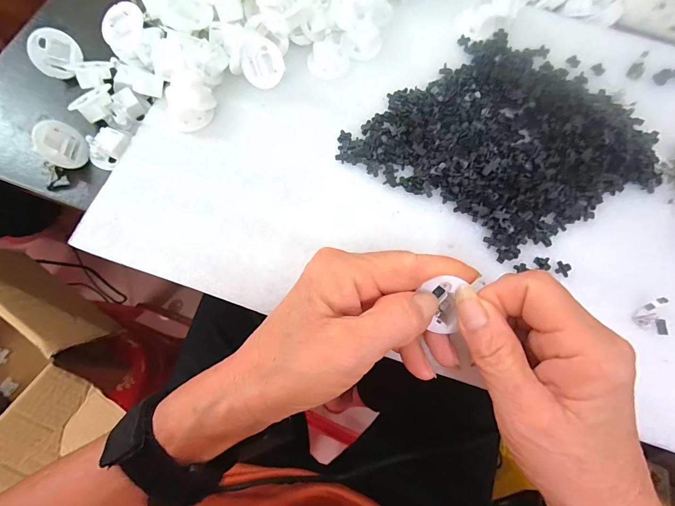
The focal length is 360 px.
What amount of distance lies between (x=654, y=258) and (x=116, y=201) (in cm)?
36.4

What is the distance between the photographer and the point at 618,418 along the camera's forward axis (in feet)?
0.481

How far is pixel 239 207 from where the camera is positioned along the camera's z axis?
246mm

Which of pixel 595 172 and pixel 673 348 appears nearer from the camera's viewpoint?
pixel 673 348

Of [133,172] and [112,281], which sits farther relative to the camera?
[112,281]

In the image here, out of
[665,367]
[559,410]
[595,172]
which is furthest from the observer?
[595,172]

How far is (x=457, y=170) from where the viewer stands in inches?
9.92

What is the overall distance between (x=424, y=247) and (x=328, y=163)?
89 millimetres

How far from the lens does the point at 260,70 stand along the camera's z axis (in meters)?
0.272

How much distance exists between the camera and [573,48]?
0.297 meters

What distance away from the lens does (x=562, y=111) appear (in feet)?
0.858

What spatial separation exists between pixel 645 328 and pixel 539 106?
16.6cm

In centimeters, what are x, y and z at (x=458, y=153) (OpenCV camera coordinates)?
(8.5, -7.0, 25.6)

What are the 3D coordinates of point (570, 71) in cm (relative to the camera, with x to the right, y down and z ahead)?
(18.6, -14.4, 28.8)

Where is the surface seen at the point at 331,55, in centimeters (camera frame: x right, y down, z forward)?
(-0.5, -15.2, 27.9)

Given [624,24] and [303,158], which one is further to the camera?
[624,24]

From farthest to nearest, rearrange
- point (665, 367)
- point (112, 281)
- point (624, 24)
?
1. point (112, 281)
2. point (624, 24)
3. point (665, 367)

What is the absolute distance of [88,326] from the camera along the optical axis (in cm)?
43.2

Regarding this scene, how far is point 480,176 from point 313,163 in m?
0.117

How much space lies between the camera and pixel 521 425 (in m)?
0.154

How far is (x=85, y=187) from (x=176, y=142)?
7.3 centimetres

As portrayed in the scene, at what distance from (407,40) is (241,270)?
22.9 centimetres

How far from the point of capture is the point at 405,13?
30.2 centimetres
